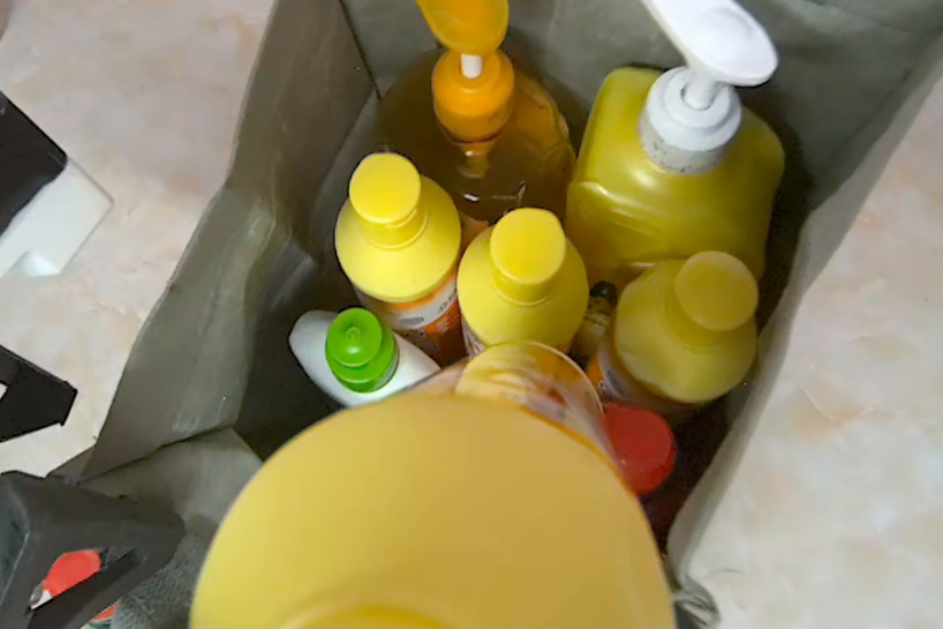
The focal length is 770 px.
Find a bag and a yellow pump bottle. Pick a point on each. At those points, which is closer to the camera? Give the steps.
Bag: pixel (872, 13), depth: about 25.5 cm
Yellow pump bottle: pixel (679, 166), depth: about 29.9 cm
Comparison: 25.5 < 29.9
Answer: bag
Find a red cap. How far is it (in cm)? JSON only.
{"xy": [641, 435], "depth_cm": 28.8}
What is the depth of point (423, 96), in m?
0.36
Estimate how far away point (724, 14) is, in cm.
25.4
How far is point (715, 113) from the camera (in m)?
0.28
